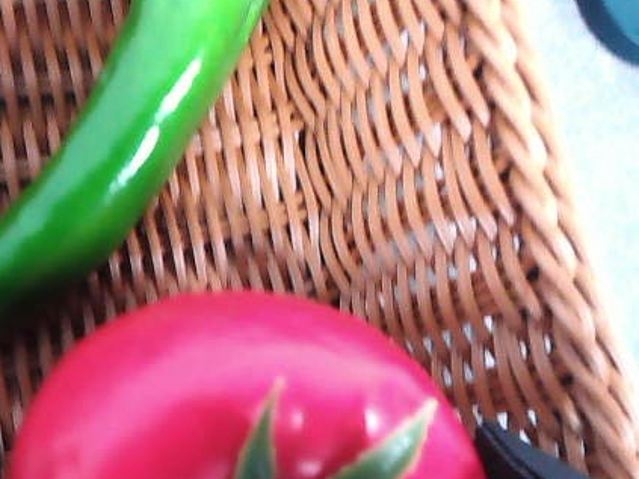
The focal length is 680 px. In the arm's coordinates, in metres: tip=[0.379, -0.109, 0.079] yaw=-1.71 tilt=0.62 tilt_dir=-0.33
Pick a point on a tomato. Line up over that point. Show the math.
Tomato: at (135, 429)
Spot straight below the gripper: (245, 445)
Offset right in the image ~ -0.019 m
Offset up in the image ~ 0.001 m
Image right, in the arm's axes = (cos(yaw), sin(yaw)) = (cos(-1.71), sin(-1.71)) = (-0.139, -0.990)
Image up, in the arm's axes = (-sin(yaw), cos(yaw)) = (0.990, -0.139)
Move = offset right * image right + offset up * image up = -0.019 * (-0.139, -0.990) + 0.001 * (0.990, -0.139) = (0.004, 0.019) m
Goal = tip + move = (0.379, -0.109) + (0.004, 0.019) = (0.383, -0.090) m
Length of the move = sqrt(0.004**2 + 0.019**2) = 0.019 m
Lined up already (within 0.02 m)? 0.019 < 0.02, so yes
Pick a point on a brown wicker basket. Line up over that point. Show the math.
Brown wicker basket: at (370, 173)
Spot straight below the gripper: (245, 445)
Offset right in the image ~ 0.034 m
Offset up in the image ~ 0.063 m
Image right, in the arm's axes = (cos(yaw), sin(yaw)) = (cos(-1.71), sin(-1.71)) = (-0.139, -0.990)
Image up, in the arm's axes = (-sin(yaw), cos(yaw)) = (0.990, -0.139)
Move = offset right * image right + offset up * image up = 0.034 * (-0.139, -0.990) + 0.063 * (0.990, -0.139) = (0.058, -0.042) m
Goal = tip + move = (0.379, -0.109) + (0.058, -0.042) = (0.437, -0.151) m
Length of the move = sqrt(0.058**2 + (-0.042)**2) = 0.072 m
Lined up already (within 0.02 m)? 0.072 >= 0.02, so no
